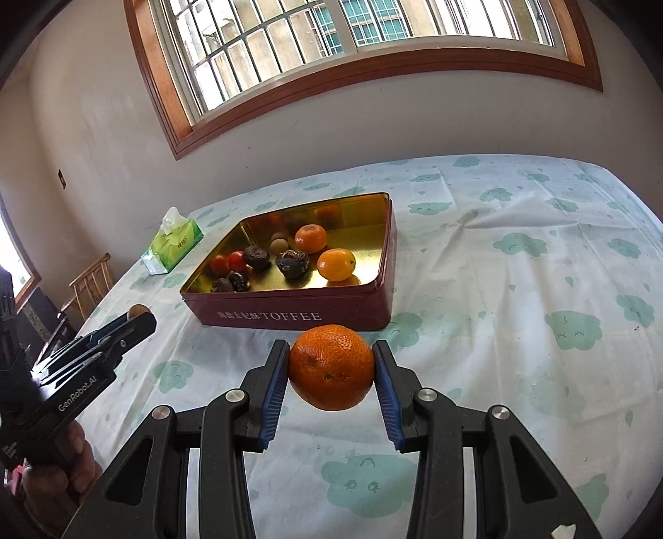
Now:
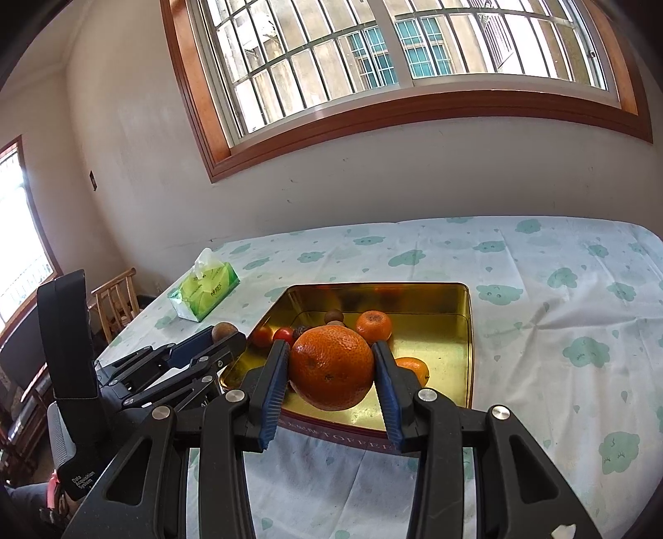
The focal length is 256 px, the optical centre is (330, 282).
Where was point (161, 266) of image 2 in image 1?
[131, 252]
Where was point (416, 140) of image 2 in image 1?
[359, 99]
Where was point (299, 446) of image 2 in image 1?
[246, 338]
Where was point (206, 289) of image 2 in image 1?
[173, 242]
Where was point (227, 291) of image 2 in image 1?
[193, 244]
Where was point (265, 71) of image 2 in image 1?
[223, 52]
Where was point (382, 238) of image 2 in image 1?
[328, 183]
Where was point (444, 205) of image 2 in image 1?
[390, 155]
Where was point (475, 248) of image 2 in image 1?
[412, 180]
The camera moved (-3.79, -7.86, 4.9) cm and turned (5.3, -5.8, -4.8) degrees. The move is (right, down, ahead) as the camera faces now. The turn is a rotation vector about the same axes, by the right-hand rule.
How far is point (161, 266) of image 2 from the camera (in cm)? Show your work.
Match in image 1: (131, 252)
Lens distortion: too large to triangulate
Depth ≈ 155.1 cm
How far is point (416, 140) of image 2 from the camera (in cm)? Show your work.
Match in image 1: (359, 99)
Lens distortion: too large to triangulate
Depth ≈ 53.3 cm
